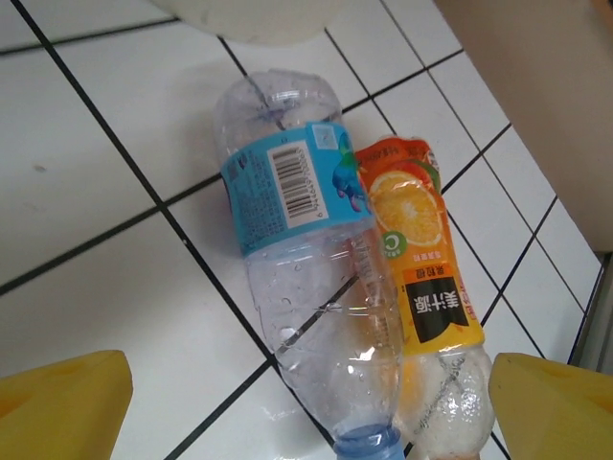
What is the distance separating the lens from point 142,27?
0.22 m

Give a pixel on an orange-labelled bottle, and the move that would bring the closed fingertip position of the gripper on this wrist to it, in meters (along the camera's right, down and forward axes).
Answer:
(421, 287), offset (0.061, -0.004, 0.108)

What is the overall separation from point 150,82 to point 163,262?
4.13 inches

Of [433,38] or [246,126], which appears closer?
[246,126]

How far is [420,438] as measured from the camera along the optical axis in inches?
8.12

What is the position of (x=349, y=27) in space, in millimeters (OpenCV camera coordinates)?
(39, -178, 327)

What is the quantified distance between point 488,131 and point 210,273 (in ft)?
1.11

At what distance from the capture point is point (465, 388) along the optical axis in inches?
7.91

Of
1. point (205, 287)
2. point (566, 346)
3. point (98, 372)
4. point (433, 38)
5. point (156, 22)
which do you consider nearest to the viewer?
point (98, 372)

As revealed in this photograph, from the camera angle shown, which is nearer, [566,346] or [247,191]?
[247,191]

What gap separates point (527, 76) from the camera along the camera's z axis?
45.5 cm

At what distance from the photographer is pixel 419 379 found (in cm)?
20.0

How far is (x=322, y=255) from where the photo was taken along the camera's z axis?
0.564ft

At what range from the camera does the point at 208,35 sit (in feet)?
0.81

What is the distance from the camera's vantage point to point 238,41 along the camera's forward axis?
257mm

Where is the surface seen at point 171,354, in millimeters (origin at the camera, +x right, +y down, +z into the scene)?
(-63, 58, 179)

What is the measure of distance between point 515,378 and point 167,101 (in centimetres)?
21.3

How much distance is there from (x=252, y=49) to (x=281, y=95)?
0.10m
